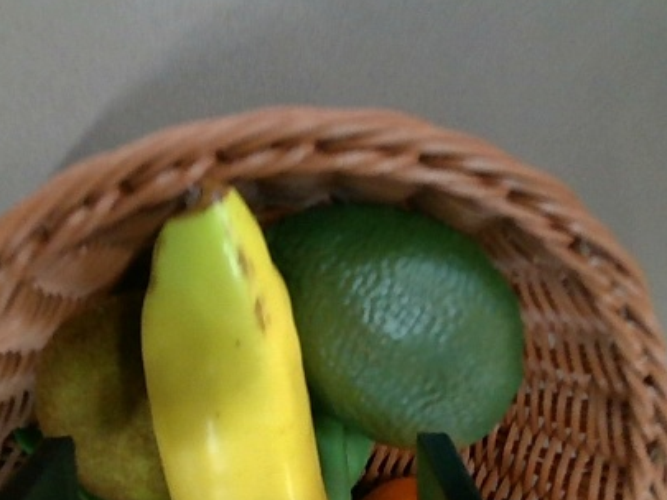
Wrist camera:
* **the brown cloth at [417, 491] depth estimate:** not in view
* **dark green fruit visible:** yes
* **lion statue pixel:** not in frame
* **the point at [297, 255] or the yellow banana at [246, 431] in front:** the yellow banana at [246, 431]
